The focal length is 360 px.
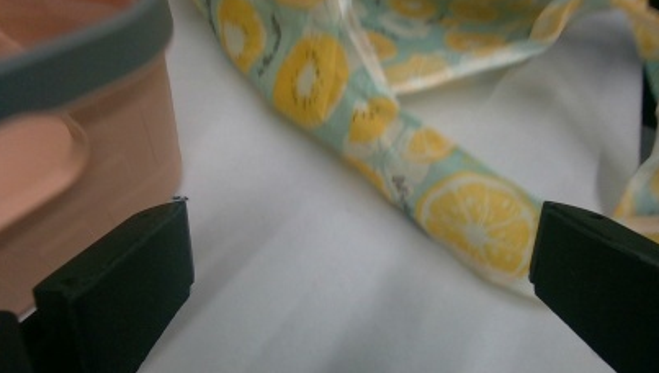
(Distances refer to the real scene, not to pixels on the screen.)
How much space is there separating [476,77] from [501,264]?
170 millimetres

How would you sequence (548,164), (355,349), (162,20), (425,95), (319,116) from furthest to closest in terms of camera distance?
1. (425,95)
2. (548,164)
3. (319,116)
4. (355,349)
5. (162,20)

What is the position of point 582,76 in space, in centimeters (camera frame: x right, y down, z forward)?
(21.5, -9.4, 30.1)

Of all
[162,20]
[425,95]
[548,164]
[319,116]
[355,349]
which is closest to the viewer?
[162,20]

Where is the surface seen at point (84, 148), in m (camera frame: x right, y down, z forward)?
(-0.075, -0.012, 0.108)

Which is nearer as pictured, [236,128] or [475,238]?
[475,238]

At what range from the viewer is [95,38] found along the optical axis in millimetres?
91

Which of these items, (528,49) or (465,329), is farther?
(528,49)

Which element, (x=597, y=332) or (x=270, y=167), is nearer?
(x=597, y=332)

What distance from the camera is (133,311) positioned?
2.52 inches

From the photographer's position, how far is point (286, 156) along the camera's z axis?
0.652 ft

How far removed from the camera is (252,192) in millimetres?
180

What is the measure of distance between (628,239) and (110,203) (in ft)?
0.51

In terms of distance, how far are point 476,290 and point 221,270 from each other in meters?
0.12

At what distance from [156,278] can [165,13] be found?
85 mm

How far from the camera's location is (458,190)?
16.0 centimetres

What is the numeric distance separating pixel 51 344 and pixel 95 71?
73 mm

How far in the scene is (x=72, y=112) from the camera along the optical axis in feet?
0.32

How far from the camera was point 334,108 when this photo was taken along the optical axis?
185mm

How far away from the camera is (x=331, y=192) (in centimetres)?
18.7

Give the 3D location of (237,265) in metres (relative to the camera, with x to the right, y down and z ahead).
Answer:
(-0.040, 0.035, 0.155)

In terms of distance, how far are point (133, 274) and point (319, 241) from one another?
0.11 m

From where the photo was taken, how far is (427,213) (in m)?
0.17
